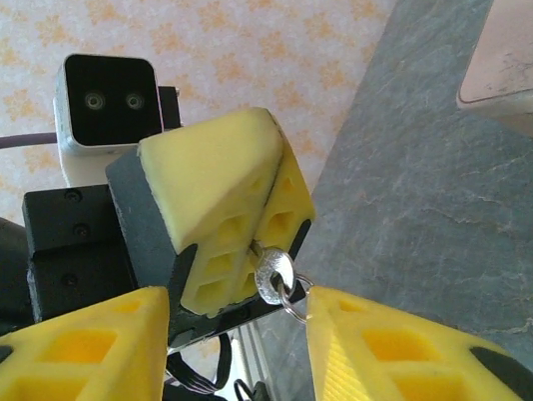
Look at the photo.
The straight-line distance between the gripper tips and the small silver key at 272,271 is 3 centimeters.
